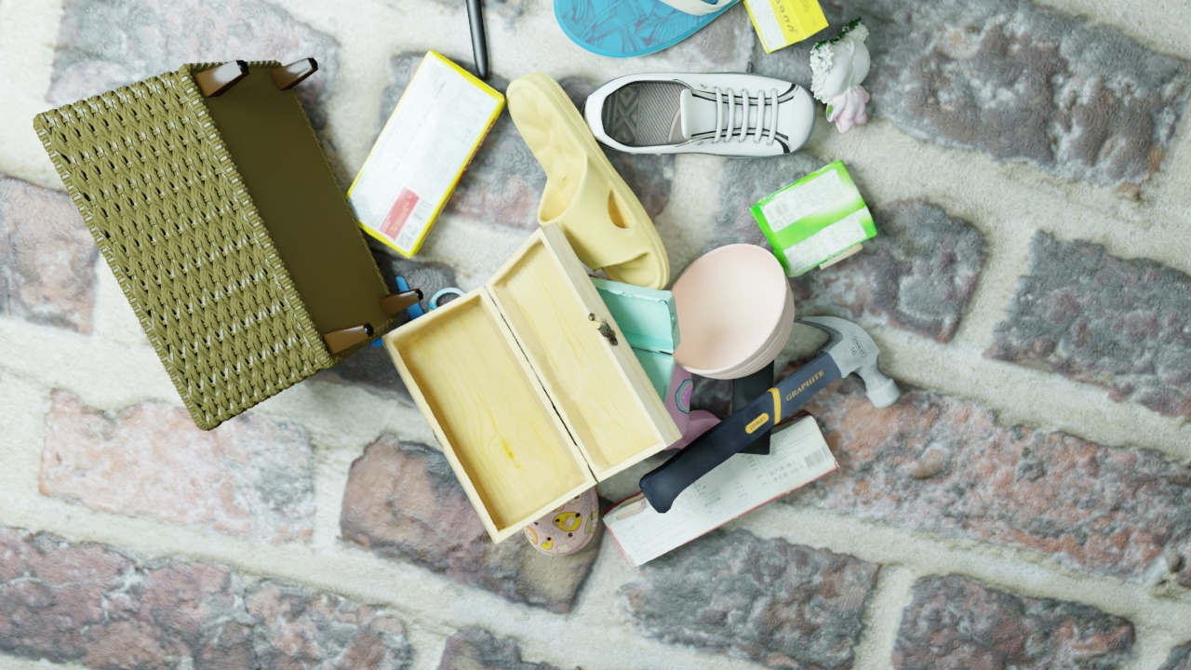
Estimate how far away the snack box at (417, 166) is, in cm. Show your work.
Edges: (469, 72), (371, 236)
Actual span across the view ≈ 20.3 cm
Span in pixels = √((469 − 371)² + (236 − 72)²) = 191 px
Focal length ≈ 850 px
Distance from the camera = focal length × actual span / span in pixels = 850 × 20.3 / 191 = 90.3 cm
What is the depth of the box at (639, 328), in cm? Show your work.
Edges: (591, 277), (665, 401)
Actual span across the view ≈ 15.4 cm
Span in pixels = √((665 − 591)² + (401 − 277)²) = 144 px
Distance from the camera = focal length × actual span / span in pixels = 850 × 15.4 / 144 = 90.9 cm
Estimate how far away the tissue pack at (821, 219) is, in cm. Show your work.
Edges: (771, 247), (863, 198)
Actual span across the view ≈ 11.5 cm
Span in pixels = √((863 − 771)² + (247 − 198)²) = 104 px
Distance from the camera = focal length × actual span / span in pixels = 850 × 11.5 / 104 = 94.0 cm
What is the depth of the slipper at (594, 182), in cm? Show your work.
Edges: (514, 79), (654, 288)
Actual span across the view ≈ 26.1 cm
Span in pixels = √((654 − 514)² + (288 − 79)²) = 252 px
Distance from the camera = focal length × actual span / span in pixels = 850 × 26.1 / 252 = 88.0 cm
